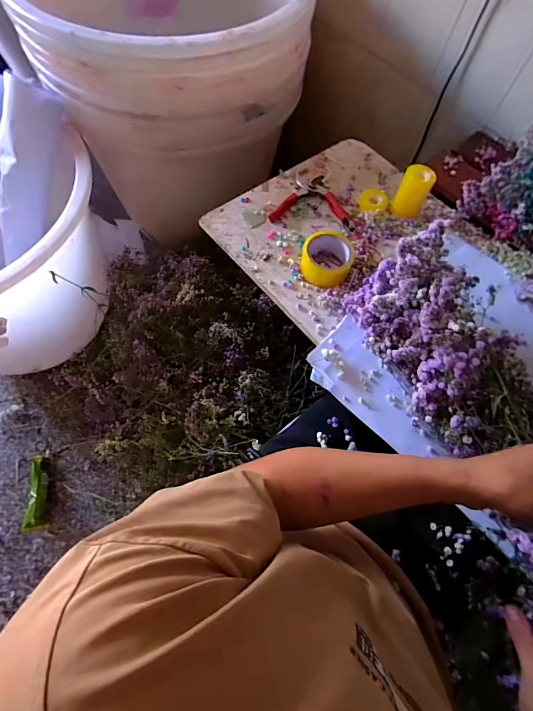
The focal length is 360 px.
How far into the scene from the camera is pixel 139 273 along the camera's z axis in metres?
1.185

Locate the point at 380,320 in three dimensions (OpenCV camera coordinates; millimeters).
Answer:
(191, -59, 597)

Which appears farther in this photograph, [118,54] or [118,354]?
[118,354]

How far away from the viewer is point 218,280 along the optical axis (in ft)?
3.318

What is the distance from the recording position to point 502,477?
1.153 ft

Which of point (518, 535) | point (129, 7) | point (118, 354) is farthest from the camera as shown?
point (129, 7)

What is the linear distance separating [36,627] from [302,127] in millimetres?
1586

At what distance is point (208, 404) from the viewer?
2.771 ft

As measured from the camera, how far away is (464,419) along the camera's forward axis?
51.9 centimetres

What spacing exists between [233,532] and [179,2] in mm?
1577

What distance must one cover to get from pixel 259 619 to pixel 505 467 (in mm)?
290

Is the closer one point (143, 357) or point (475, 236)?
point (475, 236)

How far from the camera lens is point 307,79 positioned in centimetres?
127.5

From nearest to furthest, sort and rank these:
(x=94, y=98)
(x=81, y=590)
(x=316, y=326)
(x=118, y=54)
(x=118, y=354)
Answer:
(x=81, y=590) → (x=316, y=326) → (x=118, y=54) → (x=94, y=98) → (x=118, y=354)

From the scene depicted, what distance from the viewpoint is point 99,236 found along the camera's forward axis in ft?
4.423

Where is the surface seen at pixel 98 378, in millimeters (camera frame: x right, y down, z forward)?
(-539, 74, 1144)

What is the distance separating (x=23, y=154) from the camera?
0.864 meters

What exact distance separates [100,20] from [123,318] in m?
0.999

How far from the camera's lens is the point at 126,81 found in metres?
0.774

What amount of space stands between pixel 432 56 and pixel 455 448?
3.504 ft

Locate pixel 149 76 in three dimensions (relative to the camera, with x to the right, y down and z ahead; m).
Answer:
(-0.251, -0.597, 0.761)

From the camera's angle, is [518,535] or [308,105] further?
[308,105]

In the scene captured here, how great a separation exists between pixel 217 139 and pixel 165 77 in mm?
192
